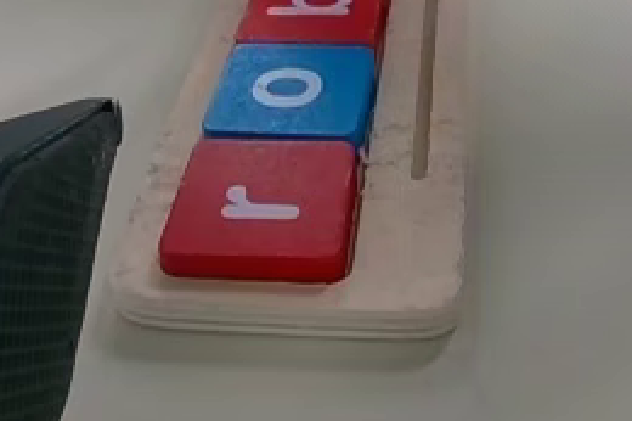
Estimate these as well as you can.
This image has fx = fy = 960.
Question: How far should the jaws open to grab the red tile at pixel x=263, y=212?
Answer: 1.3 inches

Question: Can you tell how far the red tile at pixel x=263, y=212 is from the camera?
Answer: 6.6 inches

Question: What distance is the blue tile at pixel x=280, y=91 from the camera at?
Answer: 7.7 inches

